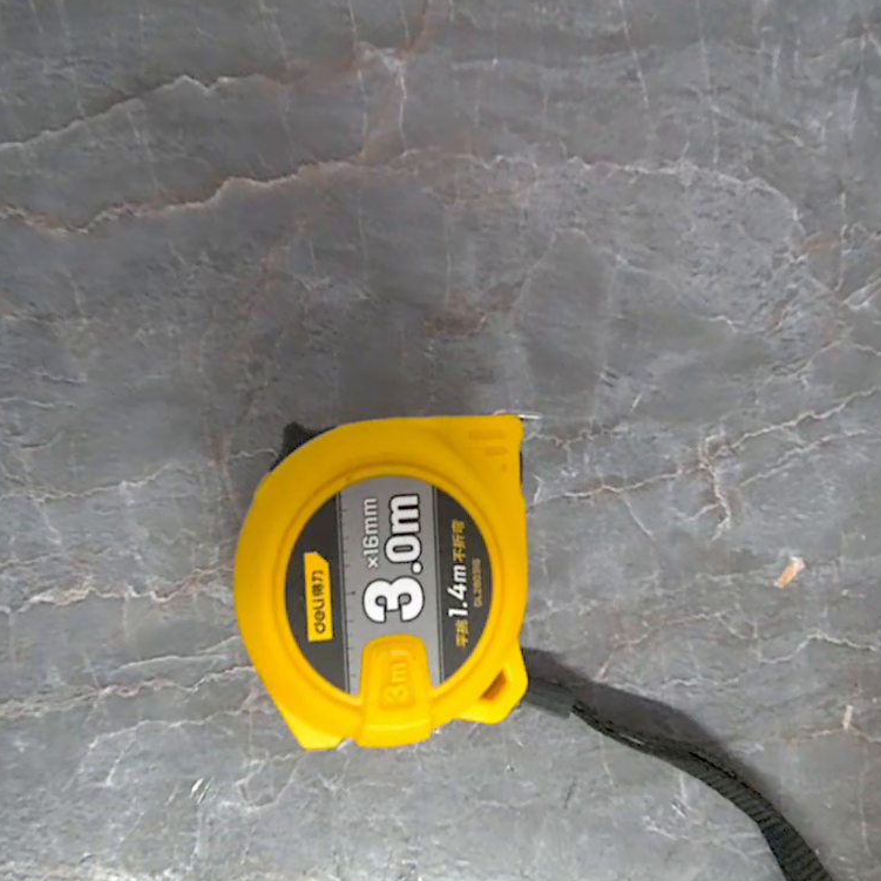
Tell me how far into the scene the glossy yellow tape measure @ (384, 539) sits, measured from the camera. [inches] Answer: Somewhere near 5.8 in.
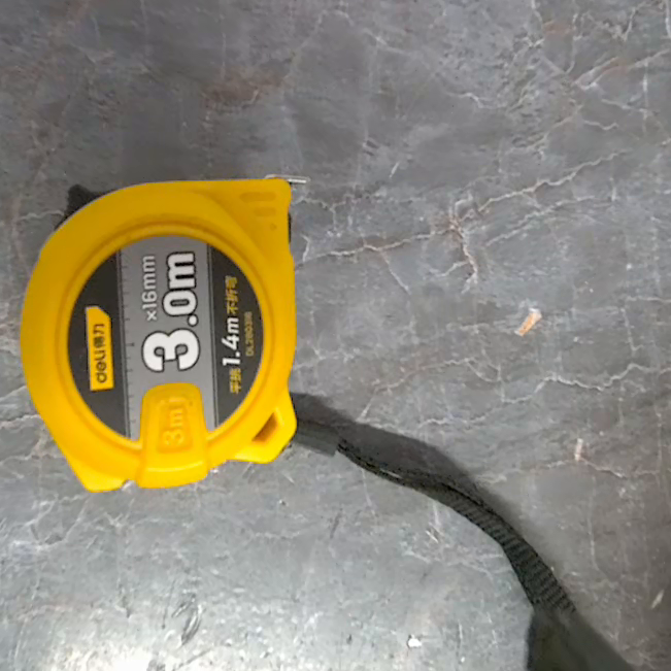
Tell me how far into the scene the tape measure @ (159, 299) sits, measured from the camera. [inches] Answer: Somewhere near 5.5 in.
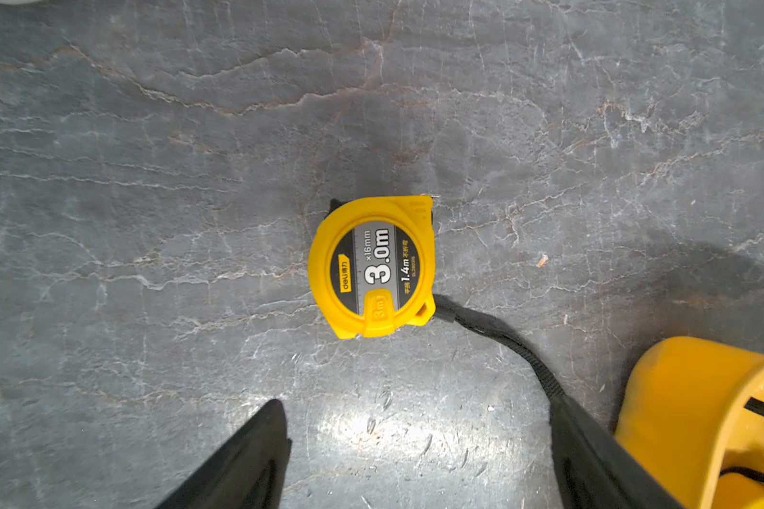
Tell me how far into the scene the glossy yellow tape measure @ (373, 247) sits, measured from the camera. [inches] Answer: Somewhere near 5.6 in.
